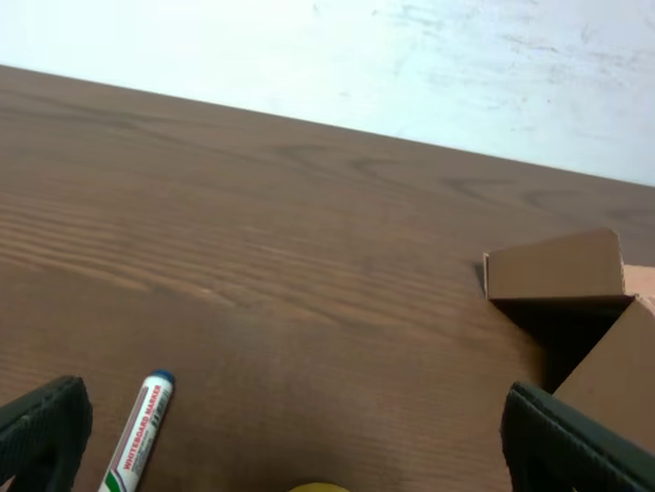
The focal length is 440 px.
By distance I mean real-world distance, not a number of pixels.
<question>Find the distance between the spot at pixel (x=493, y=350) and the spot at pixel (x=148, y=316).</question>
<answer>24.2cm</answer>
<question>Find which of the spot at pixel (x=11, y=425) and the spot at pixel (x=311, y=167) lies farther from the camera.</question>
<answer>the spot at pixel (x=311, y=167)</answer>
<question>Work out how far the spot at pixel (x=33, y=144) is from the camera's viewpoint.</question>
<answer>42.0cm</answer>
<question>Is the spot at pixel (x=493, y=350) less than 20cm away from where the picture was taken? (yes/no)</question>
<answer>no</answer>
